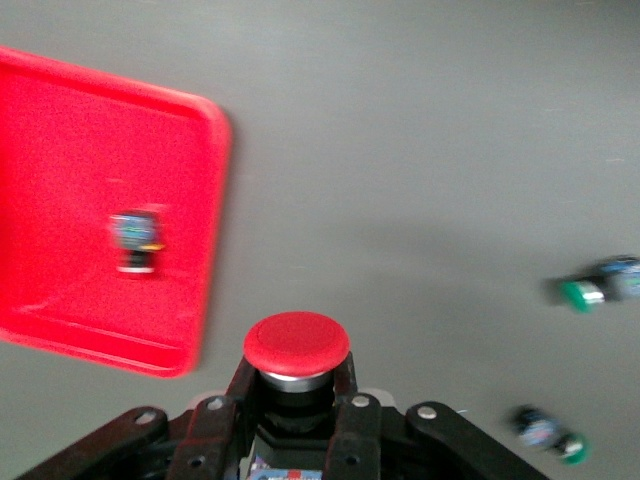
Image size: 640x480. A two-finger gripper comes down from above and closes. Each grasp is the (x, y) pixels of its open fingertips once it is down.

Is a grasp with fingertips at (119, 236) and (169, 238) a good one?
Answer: Yes

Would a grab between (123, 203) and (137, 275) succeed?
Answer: Yes

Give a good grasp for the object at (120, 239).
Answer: [[110, 236], [179, 238]]

